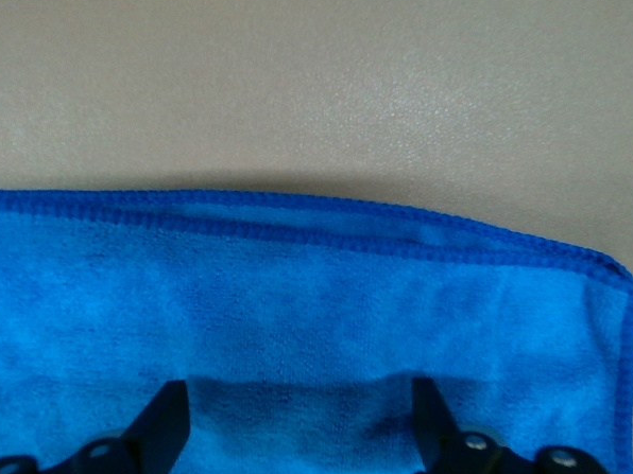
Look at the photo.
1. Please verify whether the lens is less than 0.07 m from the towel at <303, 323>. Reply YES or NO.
NO
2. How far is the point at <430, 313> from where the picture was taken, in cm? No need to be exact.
15 cm
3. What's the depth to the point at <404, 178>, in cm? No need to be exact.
14 cm
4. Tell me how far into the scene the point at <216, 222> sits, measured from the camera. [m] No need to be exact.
0.15 m
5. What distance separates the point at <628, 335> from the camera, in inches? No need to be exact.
5 in
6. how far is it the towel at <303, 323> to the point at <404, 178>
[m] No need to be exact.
0.06 m
